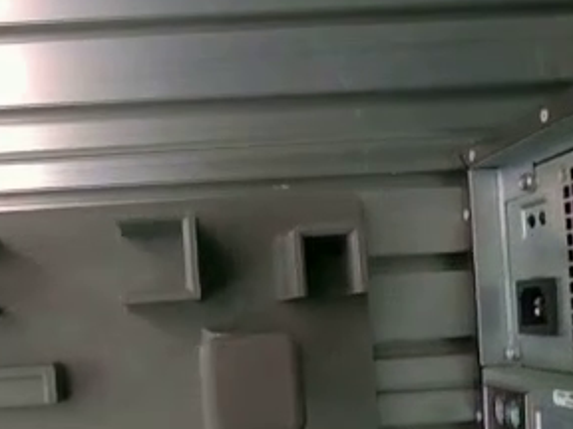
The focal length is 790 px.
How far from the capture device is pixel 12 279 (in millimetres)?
348

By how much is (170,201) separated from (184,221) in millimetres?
42

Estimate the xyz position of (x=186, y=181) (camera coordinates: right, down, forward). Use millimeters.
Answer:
(-47, -15, 371)

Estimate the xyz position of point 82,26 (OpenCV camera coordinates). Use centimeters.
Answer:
(-9.7, -8.9, 37.5)

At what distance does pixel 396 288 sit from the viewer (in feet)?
1.242

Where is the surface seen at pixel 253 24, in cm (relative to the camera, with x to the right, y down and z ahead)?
(-1.6, -9.0, 38.6)

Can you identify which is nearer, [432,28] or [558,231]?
[558,231]

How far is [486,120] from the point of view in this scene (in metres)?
0.395

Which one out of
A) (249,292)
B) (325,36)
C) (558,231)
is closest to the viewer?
(558,231)

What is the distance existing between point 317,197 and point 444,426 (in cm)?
12.4

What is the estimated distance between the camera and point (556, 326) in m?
0.329

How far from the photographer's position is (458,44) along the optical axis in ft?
1.305

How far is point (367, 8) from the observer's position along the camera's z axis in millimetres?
394

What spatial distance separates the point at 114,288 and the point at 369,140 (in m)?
0.139

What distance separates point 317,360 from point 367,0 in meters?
0.173

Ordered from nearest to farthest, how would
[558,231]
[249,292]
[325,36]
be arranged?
[558,231] < [249,292] < [325,36]

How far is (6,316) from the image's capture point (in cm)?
34.5

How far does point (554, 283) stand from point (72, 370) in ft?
0.682

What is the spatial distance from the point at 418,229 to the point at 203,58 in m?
0.129

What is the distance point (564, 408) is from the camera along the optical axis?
0.963 ft

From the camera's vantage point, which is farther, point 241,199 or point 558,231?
point 241,199

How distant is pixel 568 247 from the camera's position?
32.2 cm
